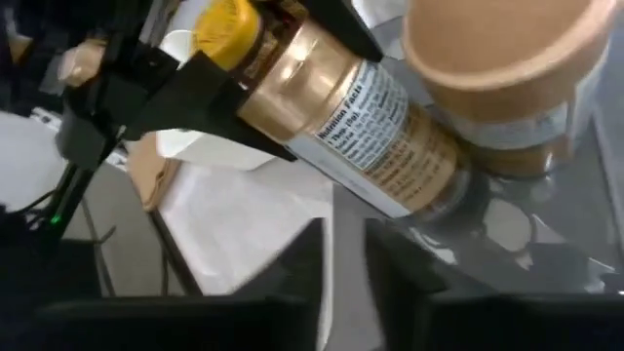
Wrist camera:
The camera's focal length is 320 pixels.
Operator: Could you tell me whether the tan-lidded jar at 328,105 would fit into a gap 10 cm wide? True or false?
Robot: True.
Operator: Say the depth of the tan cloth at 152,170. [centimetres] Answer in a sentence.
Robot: The tan cloth at 152,170 is at a depth of 41.0 cm.
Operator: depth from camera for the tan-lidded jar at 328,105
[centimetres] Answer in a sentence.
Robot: From the lens, the tan-lidded jar at 328,105 is about 12.2 cm away.
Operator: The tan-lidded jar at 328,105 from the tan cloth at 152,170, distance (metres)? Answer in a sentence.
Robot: The distance from the tan-lidded jar at 328,105 to the tan cloth at 152,170 is 0.362 m.
